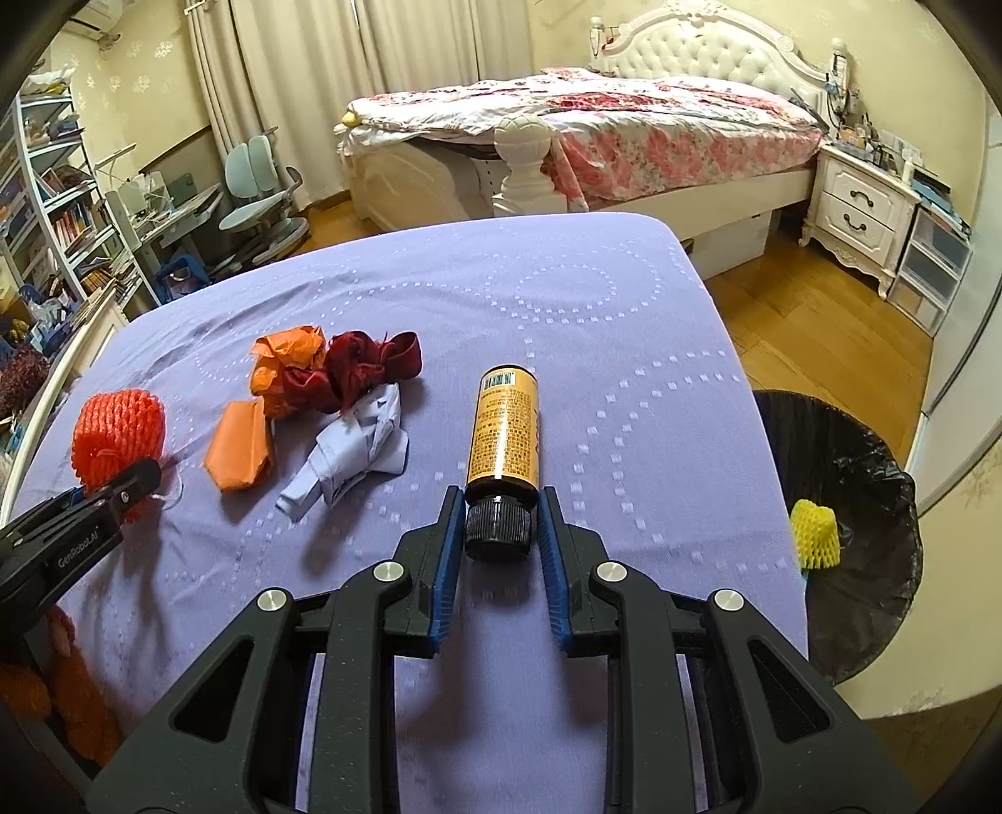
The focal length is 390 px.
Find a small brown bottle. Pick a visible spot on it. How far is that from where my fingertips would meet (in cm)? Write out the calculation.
Where the fingertips would meet: at (506, 510), depth ≈ 12.9 cm
Small brown bottle: at (502, 473), depth ≈ 11.1 cm
Ahead = object depth − fingertip depth = 11.1 − 12.9 = -1.8 cm
Right of the fingertips ≈ -0.1 cm
Down from the fingertips ≈ -1.6 cm
Distance = √(ahead² + right² + down²) = √((-1.8)² + (-0.1)² + (-1.6)²) = 2.4 cm
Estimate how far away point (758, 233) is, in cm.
116.5
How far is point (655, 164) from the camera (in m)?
0.70
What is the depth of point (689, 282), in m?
0.20
